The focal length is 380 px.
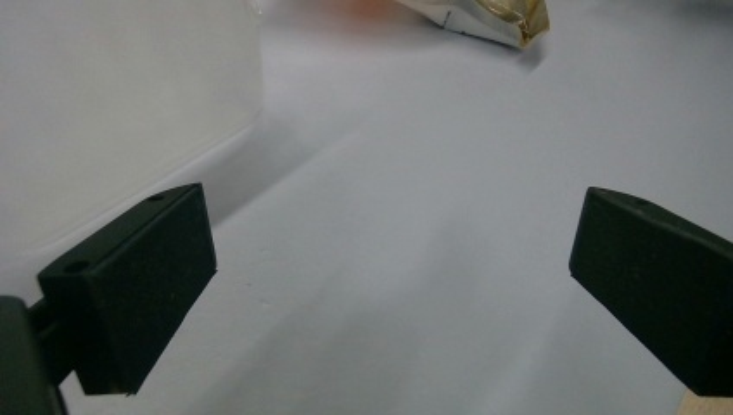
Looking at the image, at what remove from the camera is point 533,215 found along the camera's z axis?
16.8 cm

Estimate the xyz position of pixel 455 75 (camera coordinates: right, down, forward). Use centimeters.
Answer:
(5.4, -8.0, 22.6)

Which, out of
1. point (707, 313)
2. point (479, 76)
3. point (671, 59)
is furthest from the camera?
point (671, 59)

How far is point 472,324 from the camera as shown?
0.447ft

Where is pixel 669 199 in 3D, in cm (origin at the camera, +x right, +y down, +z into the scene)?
(14.6, -0.4, 17.9)

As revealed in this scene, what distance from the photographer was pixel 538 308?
5.58 inches

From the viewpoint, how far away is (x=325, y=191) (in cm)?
16.8

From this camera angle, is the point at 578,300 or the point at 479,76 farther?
the point at 479,76

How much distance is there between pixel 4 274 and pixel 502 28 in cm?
27.2

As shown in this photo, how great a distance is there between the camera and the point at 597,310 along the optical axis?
14.3cm

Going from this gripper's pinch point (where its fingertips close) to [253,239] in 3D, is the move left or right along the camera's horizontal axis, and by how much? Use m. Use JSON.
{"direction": "left", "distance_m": 0.056}

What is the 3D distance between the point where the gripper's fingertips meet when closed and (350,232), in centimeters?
4.8

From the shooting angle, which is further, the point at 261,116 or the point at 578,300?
the point at 261,116

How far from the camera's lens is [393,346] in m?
0.13

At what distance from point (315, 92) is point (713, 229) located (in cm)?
20.4

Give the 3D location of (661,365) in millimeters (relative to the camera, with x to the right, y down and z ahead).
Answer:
(104, 56, 131)

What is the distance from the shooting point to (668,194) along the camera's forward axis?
0.593 ft

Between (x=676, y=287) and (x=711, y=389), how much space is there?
17 millimetres

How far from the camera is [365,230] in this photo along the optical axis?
0.516ft

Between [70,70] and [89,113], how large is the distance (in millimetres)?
16

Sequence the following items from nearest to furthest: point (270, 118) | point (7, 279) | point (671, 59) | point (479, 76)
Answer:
point (7, 279)
point (270, 118)
point (479, 76)
point (671, 59)

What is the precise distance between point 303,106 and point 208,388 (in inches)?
5.51

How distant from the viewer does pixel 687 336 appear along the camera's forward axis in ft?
0.22

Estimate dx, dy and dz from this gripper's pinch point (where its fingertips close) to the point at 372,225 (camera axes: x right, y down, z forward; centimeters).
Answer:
(-0.7, 0.6, 4.7)

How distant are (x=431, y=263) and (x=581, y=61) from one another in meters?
0.19

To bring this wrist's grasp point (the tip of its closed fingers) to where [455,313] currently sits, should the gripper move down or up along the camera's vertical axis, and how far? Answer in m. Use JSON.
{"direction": "down", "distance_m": 0.037}
